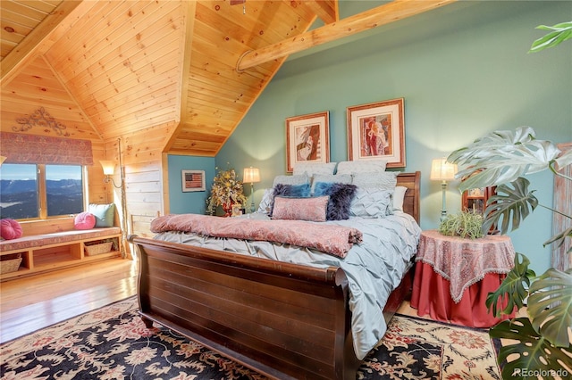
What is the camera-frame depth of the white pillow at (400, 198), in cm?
304.3
